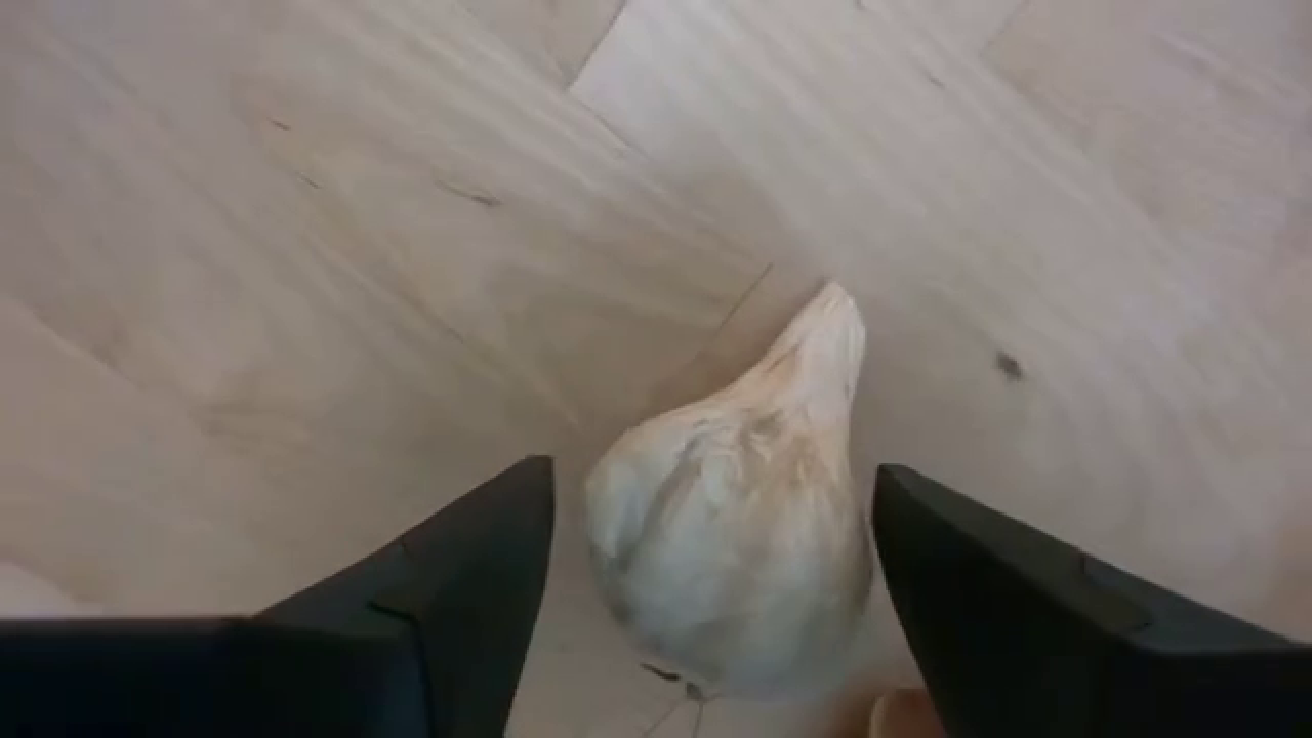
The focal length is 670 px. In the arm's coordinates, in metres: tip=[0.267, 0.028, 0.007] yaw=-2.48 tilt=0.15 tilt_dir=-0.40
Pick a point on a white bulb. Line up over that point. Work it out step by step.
White bulb: at (739, 523)
Spot straight below the gripper: (722, 484)
Offset right in the picture ≈ 0.003 m
Offset up in the picture ≈ -0.003 m
Picture right, in the arm's axes = (cos(yaw), sin(yaw)) = (cos(-2.48), sin(-2.48)) = (-0.789, -0.614)
Picture up, in the arm's axes = (-sin(yaw), cos(yaw)) = (0.614, -0.789)
Move = offset right × picture right + offset up × picture up = 0.003 × (-0.789, -0.614) + (-0.003) × (0.614, -0.789) = (-0.004, 0.001) m
Goal = tip + move = (0.267, 0.028) + (-0.004, 0.001) = (0.263, 0.029) m
Distance to move = √((-0.004)² + 0.001²) = 0.004 m
Lined up already (within 0.02 m)? 0.004 < 0.02, so yes
